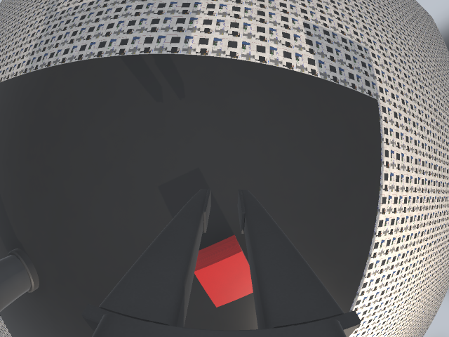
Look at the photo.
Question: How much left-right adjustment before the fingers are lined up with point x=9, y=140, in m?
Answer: Left: 0.41m.

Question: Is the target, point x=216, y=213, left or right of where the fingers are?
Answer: Left.

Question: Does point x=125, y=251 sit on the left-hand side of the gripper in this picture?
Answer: Yes.

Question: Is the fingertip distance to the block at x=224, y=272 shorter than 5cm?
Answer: No.

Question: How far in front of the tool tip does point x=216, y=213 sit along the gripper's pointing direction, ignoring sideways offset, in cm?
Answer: Roughly 6cm.

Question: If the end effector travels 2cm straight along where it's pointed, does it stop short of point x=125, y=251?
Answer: Yes.

